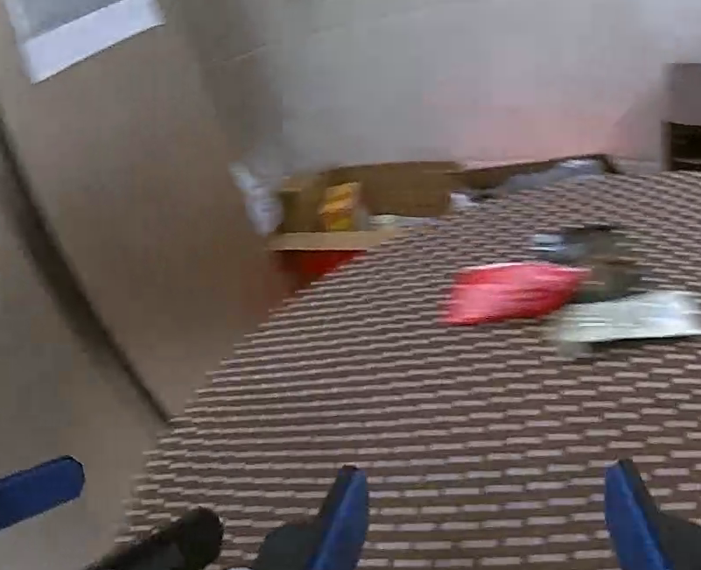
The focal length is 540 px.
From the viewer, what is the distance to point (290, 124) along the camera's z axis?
146.5cm

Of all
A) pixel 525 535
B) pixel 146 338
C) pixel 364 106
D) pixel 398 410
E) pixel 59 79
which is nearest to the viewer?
pixel 525 535

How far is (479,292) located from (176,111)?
2.872ft

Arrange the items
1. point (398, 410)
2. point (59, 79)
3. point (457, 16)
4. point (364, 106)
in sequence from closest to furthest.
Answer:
point (398, 410), point (59, 79), point (457, 16), point (364, 106)

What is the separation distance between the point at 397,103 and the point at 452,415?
3.735 feet

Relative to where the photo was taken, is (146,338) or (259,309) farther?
(259,309)

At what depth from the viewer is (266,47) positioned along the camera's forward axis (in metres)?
1.36

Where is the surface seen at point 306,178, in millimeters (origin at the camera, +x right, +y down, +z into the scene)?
(-118, -271, 1367)

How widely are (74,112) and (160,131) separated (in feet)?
0.64

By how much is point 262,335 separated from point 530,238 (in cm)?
18.8

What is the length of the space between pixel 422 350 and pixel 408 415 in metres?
0.04

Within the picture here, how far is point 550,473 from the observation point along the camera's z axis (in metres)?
0.20

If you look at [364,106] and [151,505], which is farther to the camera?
[364,106]

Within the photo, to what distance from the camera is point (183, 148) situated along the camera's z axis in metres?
1.00

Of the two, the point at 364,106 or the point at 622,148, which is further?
the point at 364,106

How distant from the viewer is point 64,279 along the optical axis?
807 mm

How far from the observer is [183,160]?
1007mm

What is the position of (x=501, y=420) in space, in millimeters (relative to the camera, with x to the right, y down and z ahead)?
(67, 61, 230)

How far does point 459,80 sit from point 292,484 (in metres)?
1.10

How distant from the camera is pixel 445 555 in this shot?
0.19 meters

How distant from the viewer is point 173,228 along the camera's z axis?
3.269 feet

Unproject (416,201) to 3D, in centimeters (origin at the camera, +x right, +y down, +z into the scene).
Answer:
(16.1, -21.0, 135.0)

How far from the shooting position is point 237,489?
25.4 cm
